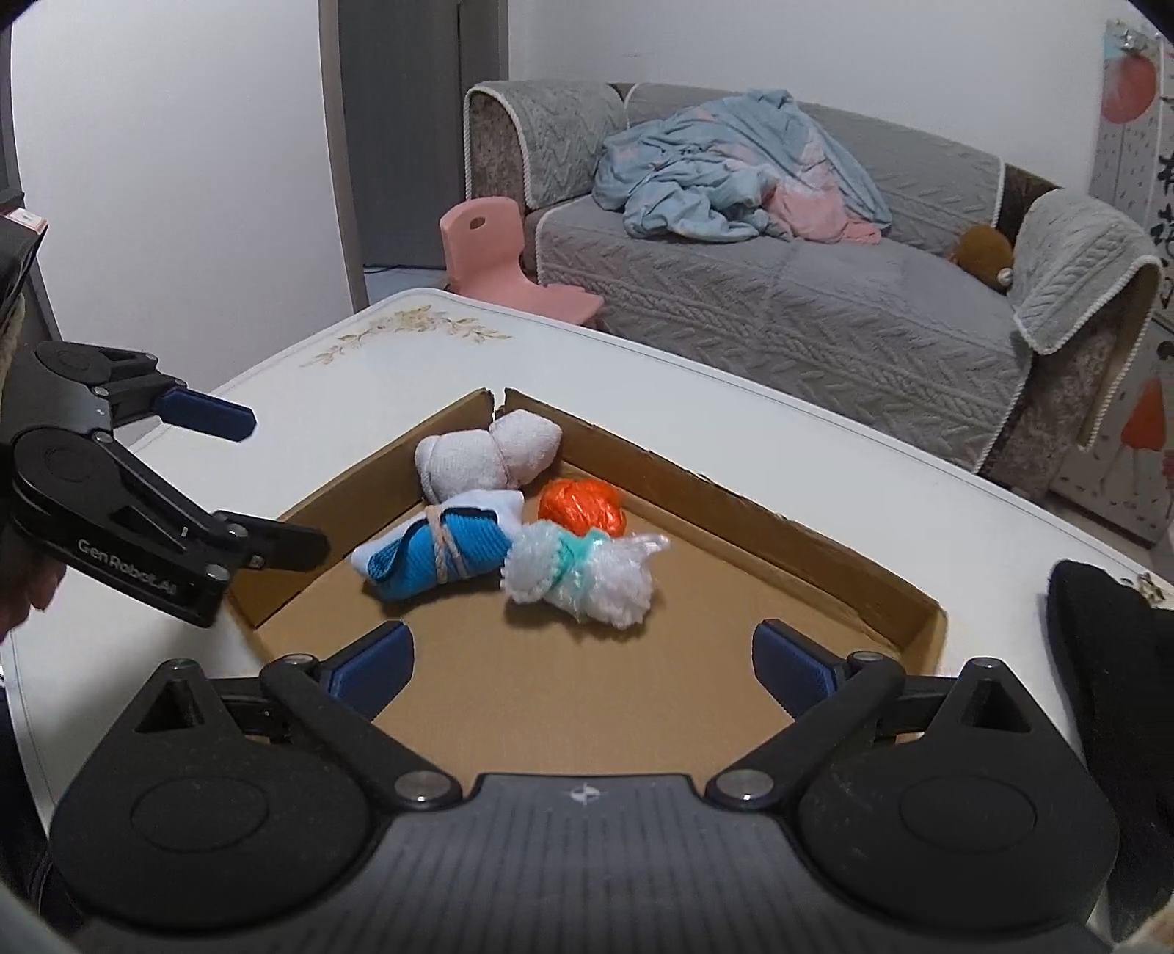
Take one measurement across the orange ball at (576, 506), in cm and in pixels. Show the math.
True span: about 4.6 cm
Endpoints: (539, 506), (621, 508)
Span in pixels = sqrt((621 - 539)^2 + (508 - 506)^2) = 82 px
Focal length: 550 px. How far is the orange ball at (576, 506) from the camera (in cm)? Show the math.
Depth = focal length * true span / span in pixels = 550 * 4.6 / 82 = 30.9 cm
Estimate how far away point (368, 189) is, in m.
1.939
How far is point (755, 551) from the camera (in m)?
0.309
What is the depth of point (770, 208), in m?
1.106
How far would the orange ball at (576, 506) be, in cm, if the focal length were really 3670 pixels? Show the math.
Depth = focal length * true span / span in pixels = 3670 * 4.6 / 82 = 205.9 cm
